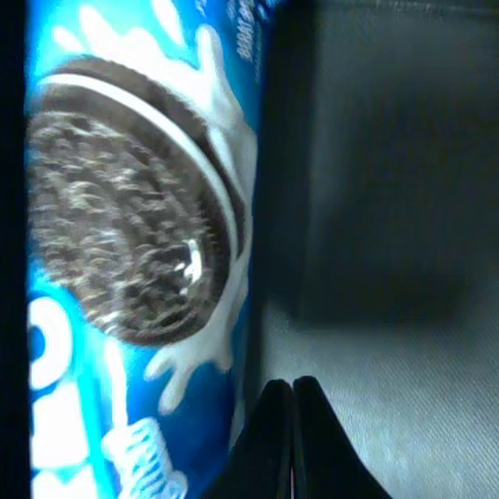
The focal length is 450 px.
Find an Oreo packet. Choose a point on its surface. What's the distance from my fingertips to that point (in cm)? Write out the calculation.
Where the fingertips would meet: at (284, 412), depth: about 9.5 cm
Oreo packet: at (146, 64), depth: about 7.3 cm
Forward = object depth - fingertip depth = 7.3 - 9.5 = -2.2 cm
Right of the fingertips: about -2.3 cm
Down from the fingertips: about -6.5 cm
Distance = sqrt(forward^2 + right^2 + down^2) = sqrt((-2.2)^2 + (-2.3)^2 + (-6.5)^2) = 7.2 cm
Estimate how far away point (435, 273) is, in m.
0.11
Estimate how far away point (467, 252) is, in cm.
10.7
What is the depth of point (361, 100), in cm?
10.6
